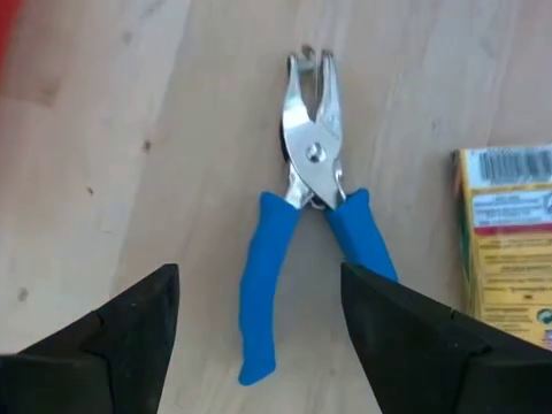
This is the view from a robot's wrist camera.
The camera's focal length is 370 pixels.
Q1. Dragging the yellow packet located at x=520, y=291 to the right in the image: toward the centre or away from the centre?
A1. Away from the centre.

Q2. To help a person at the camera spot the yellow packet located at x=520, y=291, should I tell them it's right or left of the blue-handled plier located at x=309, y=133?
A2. Right.

